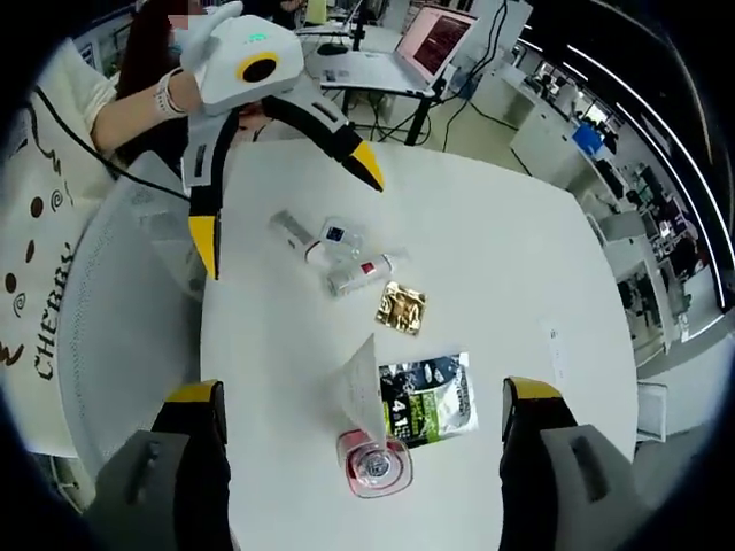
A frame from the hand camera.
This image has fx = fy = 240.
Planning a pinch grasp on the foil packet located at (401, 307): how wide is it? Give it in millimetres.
64 mm.
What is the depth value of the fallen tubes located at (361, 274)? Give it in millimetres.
312 mm.
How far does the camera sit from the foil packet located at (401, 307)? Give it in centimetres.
33.3 cm.
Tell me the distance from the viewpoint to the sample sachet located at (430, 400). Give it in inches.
11.0 in.
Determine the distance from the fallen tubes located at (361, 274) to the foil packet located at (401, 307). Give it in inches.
2.9 in.
